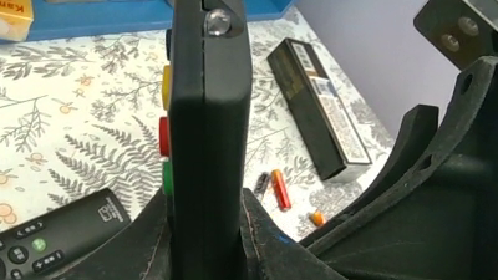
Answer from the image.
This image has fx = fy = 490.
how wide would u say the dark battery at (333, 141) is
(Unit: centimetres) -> 6.1
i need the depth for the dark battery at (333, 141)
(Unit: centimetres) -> 53.8
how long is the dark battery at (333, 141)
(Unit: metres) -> 0.191
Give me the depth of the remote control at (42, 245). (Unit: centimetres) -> 31.4
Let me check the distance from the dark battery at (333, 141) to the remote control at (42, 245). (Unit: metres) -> 0.336
